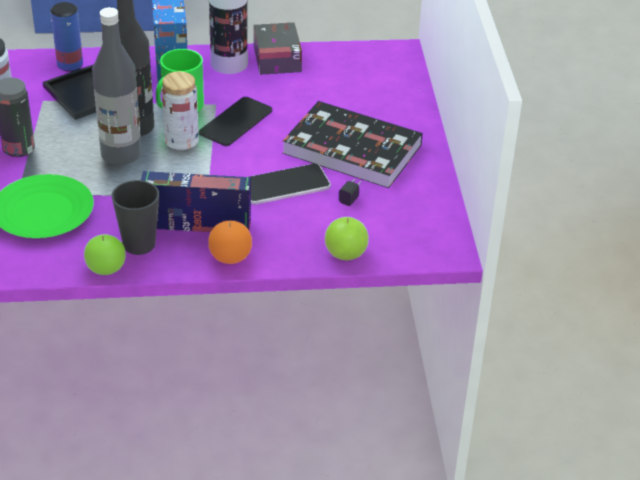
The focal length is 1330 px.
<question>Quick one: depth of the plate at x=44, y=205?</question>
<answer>roughly 2.36 meters</answer>
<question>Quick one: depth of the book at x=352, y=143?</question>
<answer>roughly 2.48 meters</answer>
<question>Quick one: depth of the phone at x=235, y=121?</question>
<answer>roughly 2.56 meters</answer>
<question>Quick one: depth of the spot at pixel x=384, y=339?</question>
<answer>roughly 2.99 meters</answer>
